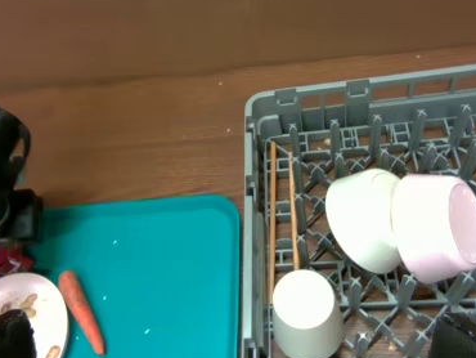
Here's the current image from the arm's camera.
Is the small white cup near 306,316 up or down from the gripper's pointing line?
down
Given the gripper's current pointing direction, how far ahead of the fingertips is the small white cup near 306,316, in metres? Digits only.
0.219
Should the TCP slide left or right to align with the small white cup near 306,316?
right
